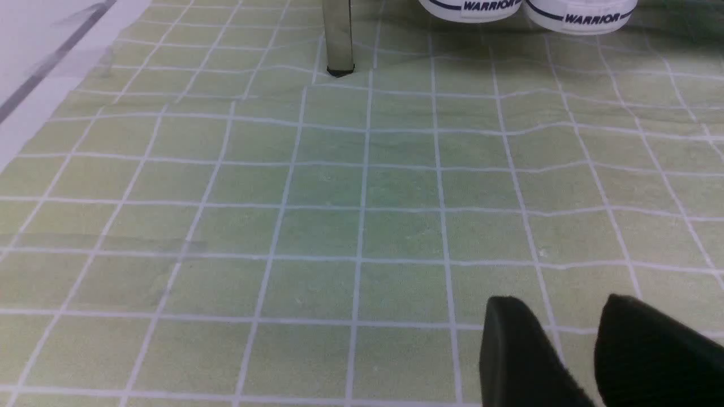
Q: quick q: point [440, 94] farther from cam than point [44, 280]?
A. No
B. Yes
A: B.
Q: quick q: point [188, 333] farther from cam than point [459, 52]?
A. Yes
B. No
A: B.
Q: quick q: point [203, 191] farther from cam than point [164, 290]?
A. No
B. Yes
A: B.
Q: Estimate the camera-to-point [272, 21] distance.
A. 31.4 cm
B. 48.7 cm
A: B.
